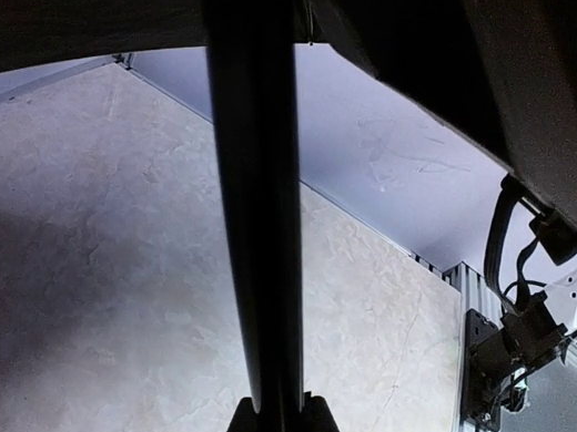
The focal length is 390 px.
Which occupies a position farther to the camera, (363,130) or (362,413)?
(363,130)

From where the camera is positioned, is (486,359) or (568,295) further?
(486,359)

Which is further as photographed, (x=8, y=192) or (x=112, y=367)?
(x=8, y=192)

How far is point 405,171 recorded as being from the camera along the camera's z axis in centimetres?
61.6

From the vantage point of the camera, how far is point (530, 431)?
43.2cm

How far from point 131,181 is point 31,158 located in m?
0.126

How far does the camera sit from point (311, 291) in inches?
17.59

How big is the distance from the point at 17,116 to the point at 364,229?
520 millimetres

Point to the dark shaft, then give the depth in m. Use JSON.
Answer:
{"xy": [253, 229], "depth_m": 0.048}

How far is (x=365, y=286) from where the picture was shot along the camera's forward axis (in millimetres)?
496

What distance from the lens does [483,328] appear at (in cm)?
53.6

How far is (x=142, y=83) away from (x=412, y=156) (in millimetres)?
456

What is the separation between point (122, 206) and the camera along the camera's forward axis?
1.324 ft

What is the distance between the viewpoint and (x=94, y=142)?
0.451 meters

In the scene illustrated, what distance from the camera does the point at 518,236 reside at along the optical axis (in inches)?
23.94

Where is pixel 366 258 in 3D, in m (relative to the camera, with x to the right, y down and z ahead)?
(0.109, 0.059, 0.539)

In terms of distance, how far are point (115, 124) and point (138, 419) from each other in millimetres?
386

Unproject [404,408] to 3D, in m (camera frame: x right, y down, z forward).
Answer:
(0.129, 0.211, 0.384)
